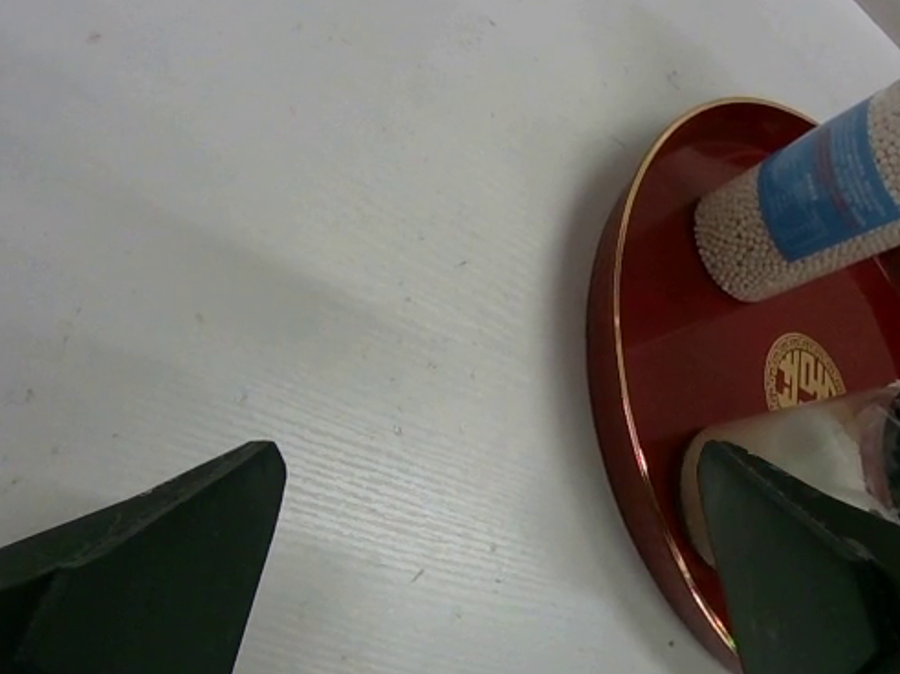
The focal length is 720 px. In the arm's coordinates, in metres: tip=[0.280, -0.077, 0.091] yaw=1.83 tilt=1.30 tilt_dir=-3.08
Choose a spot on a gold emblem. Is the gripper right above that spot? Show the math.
Gold emblem: at (803, 376)
Going straight down, the gripper lands at: (340, 510)
Error right in the picture ≈ 0.232 m
Error up in the picture ≈ 0.087 m
Picture right, in the arm's axes = (cos(yaw), sin(yaw)) = (cos(1.83), sin(1.83)) = (-0.256, 0.967)
Picture up, in the arm's axes = (-sin(yaw), cos(yaw)) = (-0.967, -0.256)
Move = error right × picture right + error up × picture up = 0.232 × (-0.256, 0.967) + 0.087 × (-0.967, -0.256) = (-0.144, 0.202) m
Target = tip + move = (0.280, -0.077) + (-0.144, 0.202) = (0.136, 0.125) m
Distance to move = √((-0.144)² + 0.202²) = 0.248 m
Lined up (within 0.02 m)? 0.248 ≥ 0.02, so no
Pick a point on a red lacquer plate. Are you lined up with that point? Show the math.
Red lacquer plate: at (684, 358)
Going straight down, the gripper lands at: (340, 510)
Error right in the picture ≈ 0.147 m
Error up in the picture ≈ 0.078 m
Picture right, in the arm's axes = (cos(yaw), sin(yaw)) = (cos(1.83), sin(1.83)) = (-0.256, 0.967)
Picture up, in the arm's axes = (-sin(yaw), cos(yaw)) = (-0.967, -0.256)
Move = error right × picture right + error up × picture up = 0.147 × (-0.256, 0.967) + 0.078 × (-0.967, -0.256) = (-0.113, 0.122) m
Target = tip + move = (0.280, -0.077) + (-0.113, 0.122) = (0.167, 0.045) m
Distance to move = √((-0.113)² + 0.122²) = 0.166 m
Lined up (within 0.02 m)? 0.166 ≥ 0.02, so no
